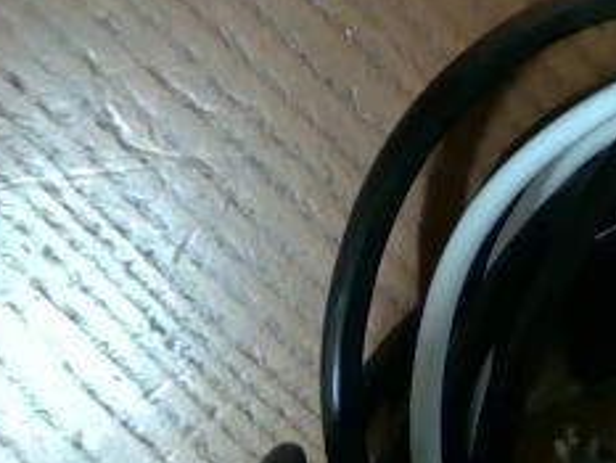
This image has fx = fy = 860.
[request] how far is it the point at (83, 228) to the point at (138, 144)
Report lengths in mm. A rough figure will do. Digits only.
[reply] 13
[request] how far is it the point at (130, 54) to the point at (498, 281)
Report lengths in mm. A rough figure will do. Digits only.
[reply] 52
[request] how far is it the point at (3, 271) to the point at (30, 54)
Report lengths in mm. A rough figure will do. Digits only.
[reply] 28
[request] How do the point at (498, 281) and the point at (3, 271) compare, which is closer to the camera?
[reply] point at (498, 281)
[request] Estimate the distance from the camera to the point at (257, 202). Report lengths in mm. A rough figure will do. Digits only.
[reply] 109
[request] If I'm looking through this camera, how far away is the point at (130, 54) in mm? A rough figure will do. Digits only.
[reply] 107
